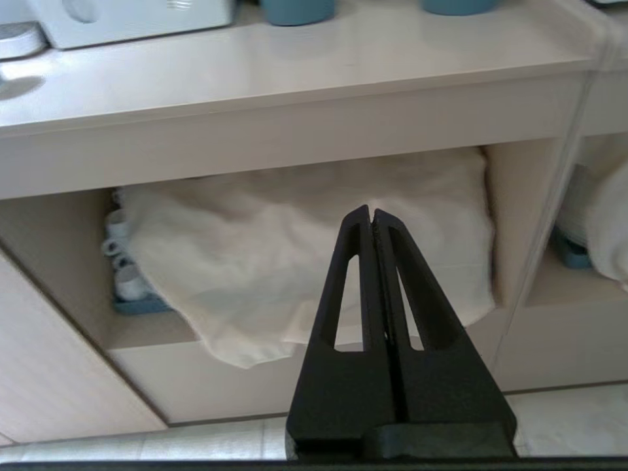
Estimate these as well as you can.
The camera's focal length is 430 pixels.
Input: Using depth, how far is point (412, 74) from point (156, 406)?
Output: Looks like 950 millimetres.
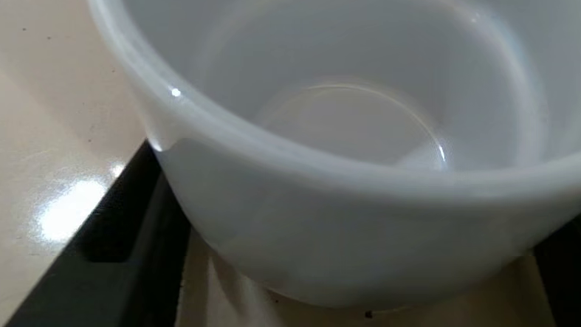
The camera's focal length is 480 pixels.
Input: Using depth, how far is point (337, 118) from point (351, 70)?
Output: Looks like 12 millimetres.
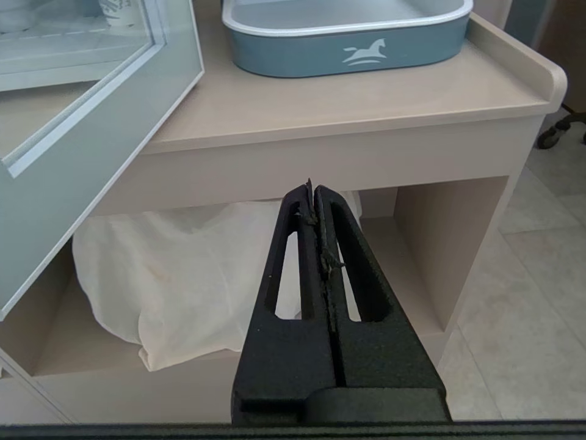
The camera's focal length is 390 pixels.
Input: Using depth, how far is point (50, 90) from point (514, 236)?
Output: Looks like 1503 millimetres.
